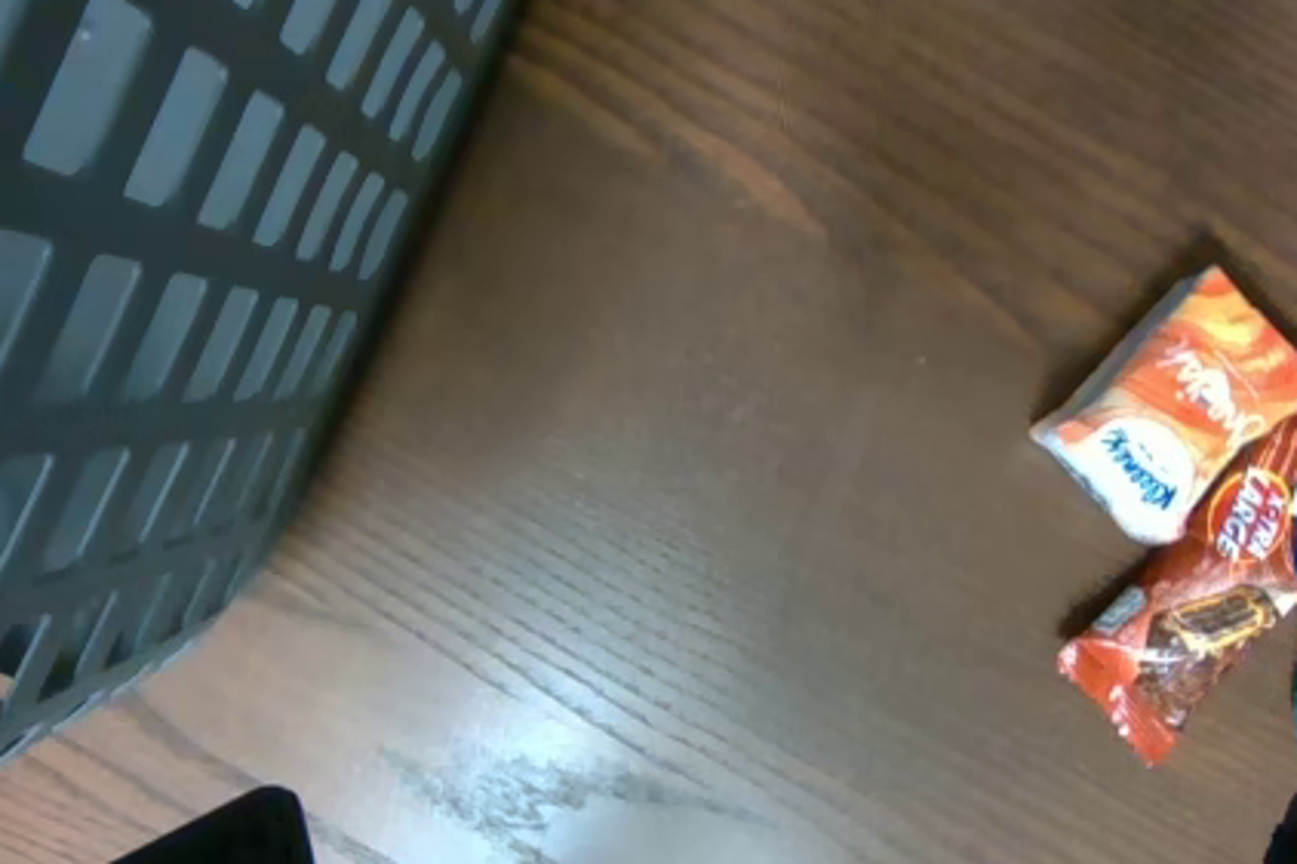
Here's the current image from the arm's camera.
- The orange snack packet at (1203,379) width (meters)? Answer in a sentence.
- To fit around the orange snack packet at (1203,379), the fingers should spread 0.048 meters.
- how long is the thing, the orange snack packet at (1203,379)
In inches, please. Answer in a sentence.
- The estimate for the length of the orange snack packet at (1203,379) is 2.9 inches.
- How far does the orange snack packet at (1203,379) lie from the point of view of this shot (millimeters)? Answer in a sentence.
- In this image, the depth of the orange snack packet at (1203,379) is roughly 298 millimeters.
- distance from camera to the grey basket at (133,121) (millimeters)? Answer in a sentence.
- The grey basket at (133,121) lies at roughly 151 millimeters from the camera.
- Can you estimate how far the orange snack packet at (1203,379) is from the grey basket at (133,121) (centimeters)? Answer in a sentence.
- Measured point to point, the grey basket at (133,121) and the orange snack packet at (1203,379) are 27.0 centimeters apart.
